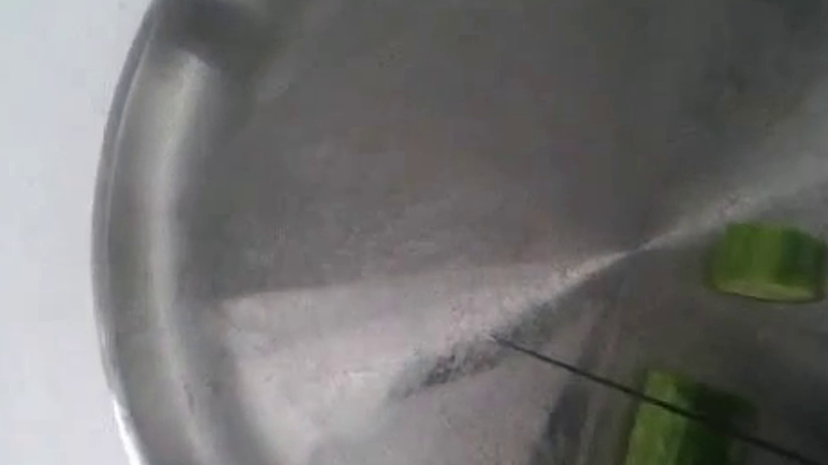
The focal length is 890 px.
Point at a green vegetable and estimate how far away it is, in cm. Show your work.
Position in the image: (761, 260)
Opposite edges: (713, 250), (827, 273)
Size in pixels = √((827 - 713)² + (273 - 250)²) = 116 px
Physical size ≈ 2.9 cm
Distance from the camera = focal length · physical size / size in pixels = 890 · 2.9 / 116 = 22.2 cm
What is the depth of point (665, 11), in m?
0.23
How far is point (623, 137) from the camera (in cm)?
23.2
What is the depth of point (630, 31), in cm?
23.3
